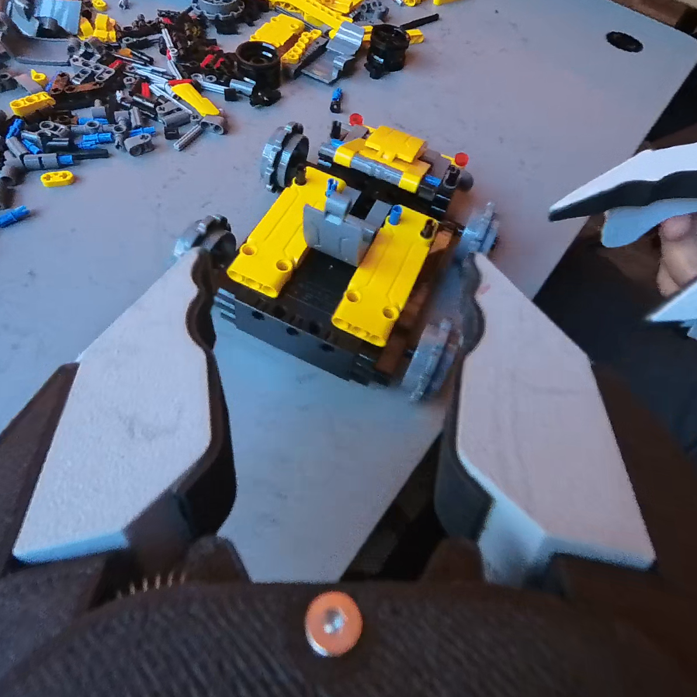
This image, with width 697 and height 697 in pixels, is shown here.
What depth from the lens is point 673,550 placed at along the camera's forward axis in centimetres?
6.5

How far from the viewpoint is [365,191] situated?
0.219m

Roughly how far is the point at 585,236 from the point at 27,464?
0.339m

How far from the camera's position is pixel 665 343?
1.221 ft

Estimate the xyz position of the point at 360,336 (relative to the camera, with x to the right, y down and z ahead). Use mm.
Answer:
(4, -7, 190)

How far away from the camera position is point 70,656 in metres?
0.051

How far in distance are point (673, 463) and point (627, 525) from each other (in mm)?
16

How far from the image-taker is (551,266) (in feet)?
0.884

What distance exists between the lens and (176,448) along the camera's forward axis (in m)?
0.075

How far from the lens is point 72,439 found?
7.5cm

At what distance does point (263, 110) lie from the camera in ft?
0.973

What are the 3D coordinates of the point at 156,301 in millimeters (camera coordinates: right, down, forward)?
(-43, -12, 104)

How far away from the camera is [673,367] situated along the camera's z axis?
363mm

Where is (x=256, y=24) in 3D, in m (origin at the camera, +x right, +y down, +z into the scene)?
(-0.074, -0.260, 0.342)
